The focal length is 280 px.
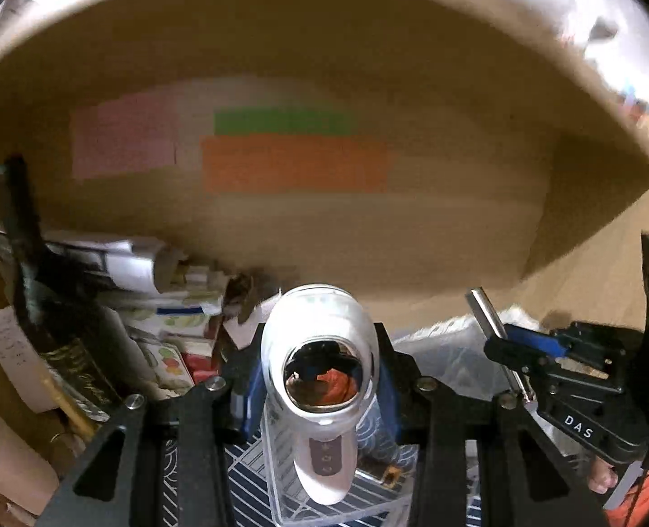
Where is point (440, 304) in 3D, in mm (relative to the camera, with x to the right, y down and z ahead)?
(189, 67, 423)

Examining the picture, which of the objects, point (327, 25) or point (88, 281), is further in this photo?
point (327, 25)

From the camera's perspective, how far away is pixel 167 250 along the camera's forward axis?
0.279 metres

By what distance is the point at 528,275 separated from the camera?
0.417m

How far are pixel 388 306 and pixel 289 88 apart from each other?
12.51 inches

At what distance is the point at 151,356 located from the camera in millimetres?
220

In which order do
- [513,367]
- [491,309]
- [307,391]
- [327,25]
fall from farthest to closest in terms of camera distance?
1. [327,25]
2. [491,309]
3. [513,367]
4. [307,391]

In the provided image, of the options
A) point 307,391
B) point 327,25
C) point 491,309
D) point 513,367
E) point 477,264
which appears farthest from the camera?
point 477,264

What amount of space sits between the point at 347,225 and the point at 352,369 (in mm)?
245

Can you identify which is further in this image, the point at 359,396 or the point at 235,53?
the point at 235,53

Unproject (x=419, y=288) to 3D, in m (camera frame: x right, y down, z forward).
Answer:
(0.141, 0.037, 0.396)

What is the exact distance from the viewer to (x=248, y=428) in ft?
0.222

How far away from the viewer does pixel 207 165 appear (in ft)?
0.855

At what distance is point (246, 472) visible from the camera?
7.72 inches

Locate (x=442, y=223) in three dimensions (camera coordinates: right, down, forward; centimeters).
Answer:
(15.9, -5.4, 35.0)

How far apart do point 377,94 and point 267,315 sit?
26.3cm

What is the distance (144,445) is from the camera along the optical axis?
5.2cm

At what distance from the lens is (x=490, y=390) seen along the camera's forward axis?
29.1 cm

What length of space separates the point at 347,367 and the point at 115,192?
312 millimetres

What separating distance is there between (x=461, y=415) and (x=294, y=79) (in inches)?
11.57

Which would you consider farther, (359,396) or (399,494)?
(399,494)

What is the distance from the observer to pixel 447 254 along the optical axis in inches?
14.87

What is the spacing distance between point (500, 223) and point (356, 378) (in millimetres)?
392
